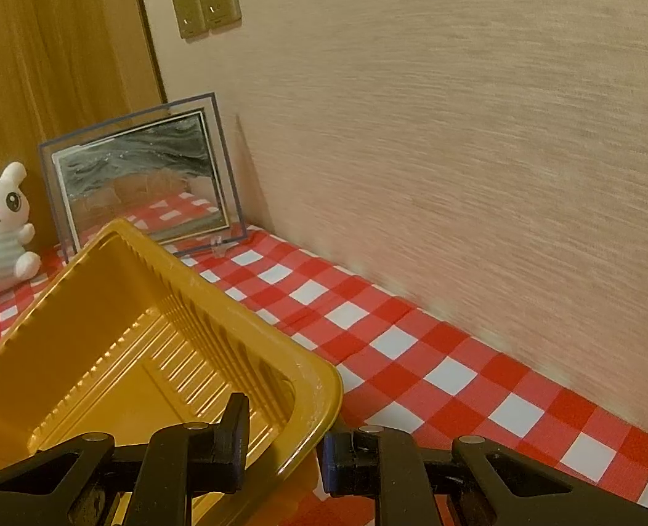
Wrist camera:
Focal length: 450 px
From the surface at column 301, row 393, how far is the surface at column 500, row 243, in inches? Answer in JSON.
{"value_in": 8.0}
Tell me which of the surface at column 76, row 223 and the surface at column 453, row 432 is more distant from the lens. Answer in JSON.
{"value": "surface at column 76, row 223"}
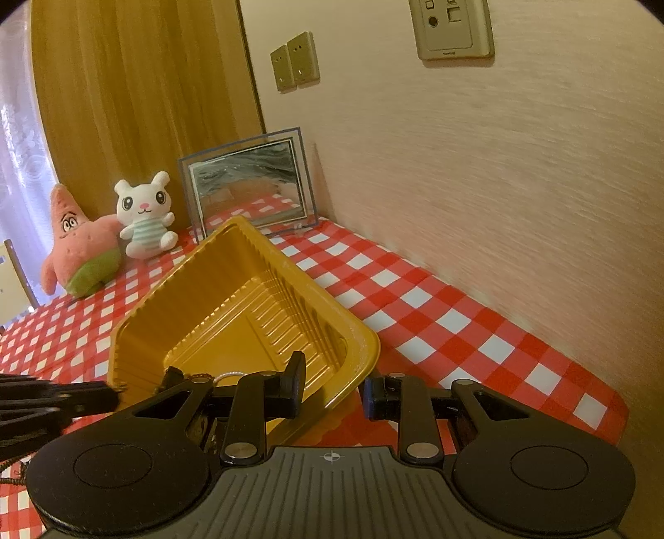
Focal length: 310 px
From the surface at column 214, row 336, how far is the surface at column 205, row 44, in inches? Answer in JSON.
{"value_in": 25.8}
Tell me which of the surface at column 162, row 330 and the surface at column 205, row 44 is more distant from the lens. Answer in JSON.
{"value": "surface at column 205, row 44"}
